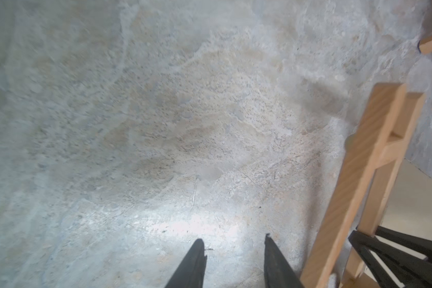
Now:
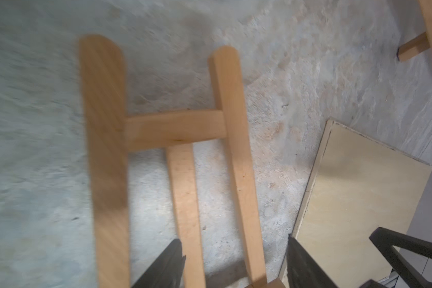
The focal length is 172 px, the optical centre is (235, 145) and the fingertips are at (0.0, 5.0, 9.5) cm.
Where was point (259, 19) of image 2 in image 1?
[366, 84]
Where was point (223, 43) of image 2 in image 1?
[347, 99]
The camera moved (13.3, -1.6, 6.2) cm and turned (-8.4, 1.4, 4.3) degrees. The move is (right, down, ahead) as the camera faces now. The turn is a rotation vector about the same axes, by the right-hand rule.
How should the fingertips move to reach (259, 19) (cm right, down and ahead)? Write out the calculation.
Same point in image 1: (366, 84)
Lens distortion: small
With the camera's turn undone = (366, 84) rotated by (8.4, -1.4, -4.3) degrees = (362, 45)
Parallax in x = 362 - 259 = 103 px
Pixels from centre = 362 - 235 = 127 px
Depth = (focal length · move right - pixels from centre · move ahead) / parallax = (172 · 13.3 - 127 · 6.2) / 103 = (2287.6 - 787.4) / 103 = 1500.2 / 103 = 14.6 cm
Right of the camera ≈ 2.1 cm
Down from the camera ≈ -10.1 cm
From the fingertips = (right, down, depth) - fingertips = (2.1, -10.1, 14.6) - (0.0, 5.0, 9.5) = (2.1, -15.1, 5.1) cm
Is that point where the fingertips would close? no
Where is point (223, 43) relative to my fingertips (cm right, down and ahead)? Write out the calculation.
Same point in image 1: (347, 99)
Lens distortion: small
With the camera's turn undone = (347, 99) rotated by (8.4, -1.4, -4.3) degrees = (342, 63)
Parallax in x = 342 - 223 = 119 px
Pixels from centre = 342 - 235 = 107 px
Depth = (focal length · move right - pixels from centre · move ahead) / parallax = (172 · 13.3 - 107 · 6.2) / 119 = (2287.6 - 663.4) / 119 = 1624.2 / 119 = 13.6 cm
Right of the camera ≈ -1.0 cm
Down from the camera ≈ -7.6 cm
From the fingertips = (right, down, depth) - fingertips = (-1.0, -7.6, 13.6) - (0.0, 5.0, 9.5) = (-1.0, -12.6, 4.1) cm
Is that point where the fingertips would close? no
